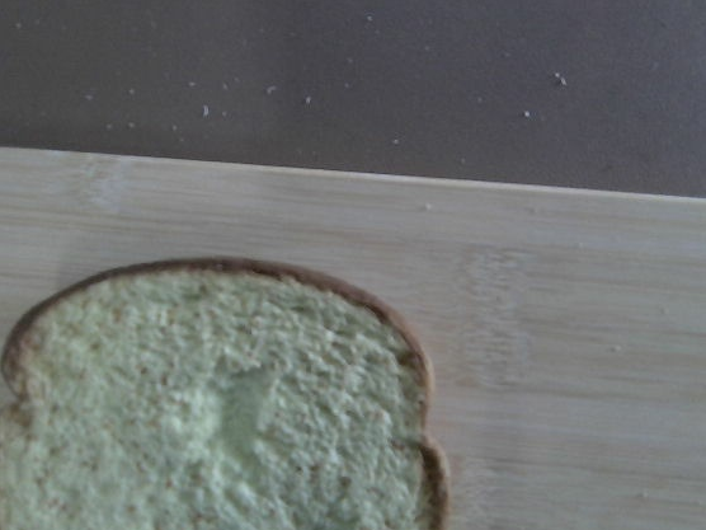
Looking at this photo, what's the depth of the spot at pixel (368, 305)?
Options: 3.0 inches | 5.6 inches
5.6 inches
Can you tell how far the spot at pixel (687, 385) is from the camera?
Options: 20.4 inches | 9.2 inches | 13.7 inches | 6.1 inches
6.1 inches
camera to the spot at pixel (222, 310) distance pls
Options: 5.6 inches | 16.9 inches | 29.2 inches | 9.7 inches
5.6 inches
Along the viewing direction, how far away is the spot at pixel (85, 158)?
Options: 62.5 inches | 13.8 inches | 6.5 inches | 29.4 inches
6.5 inches
How much distance lies between the spot at pixel (687, 385) and the spot at pixel (572, 169), point to point?
Options: 11.6 inches | 2.6 inches | 1.3 inches | 5.5 inches
2.6 inches
